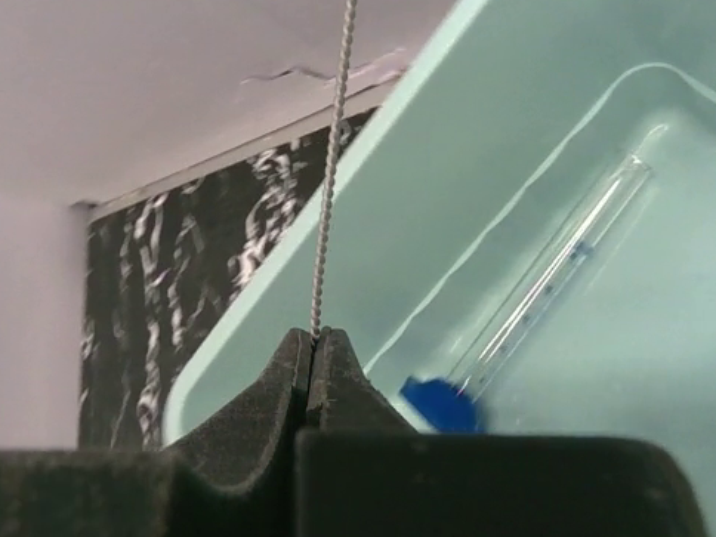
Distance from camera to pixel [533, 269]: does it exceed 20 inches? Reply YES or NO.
NO
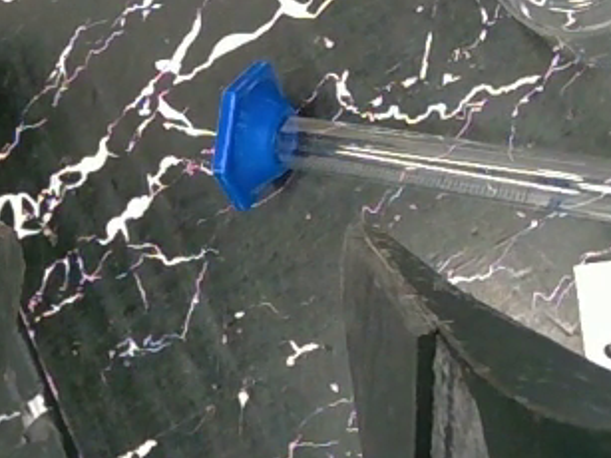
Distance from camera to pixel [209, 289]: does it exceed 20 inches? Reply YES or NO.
NO
